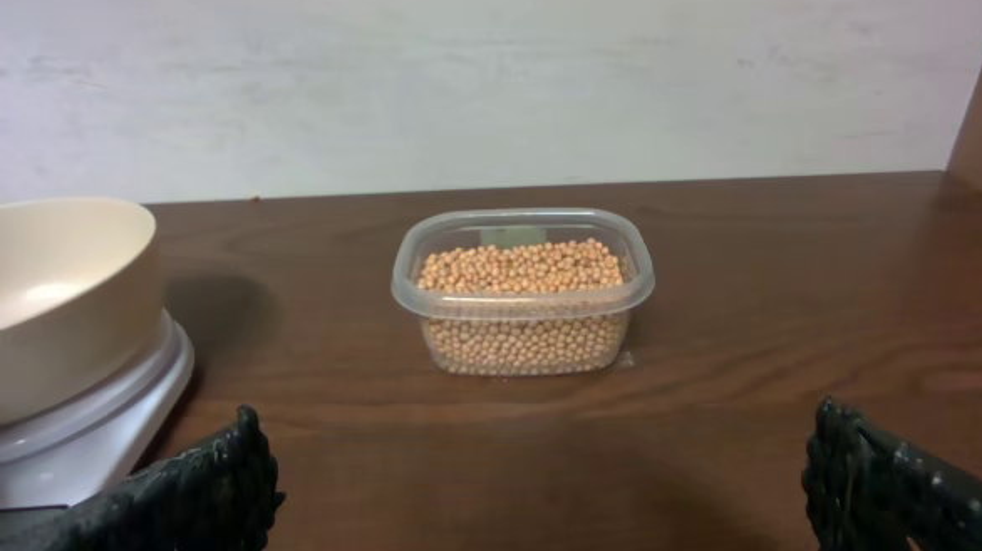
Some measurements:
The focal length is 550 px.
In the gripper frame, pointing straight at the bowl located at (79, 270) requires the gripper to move down.
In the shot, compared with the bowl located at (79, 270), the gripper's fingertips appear lower.
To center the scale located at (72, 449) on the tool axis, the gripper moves 23.6 cm to the left and 12.6 cm down.
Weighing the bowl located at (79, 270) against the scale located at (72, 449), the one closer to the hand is the scale.
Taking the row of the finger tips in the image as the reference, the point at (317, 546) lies below it.
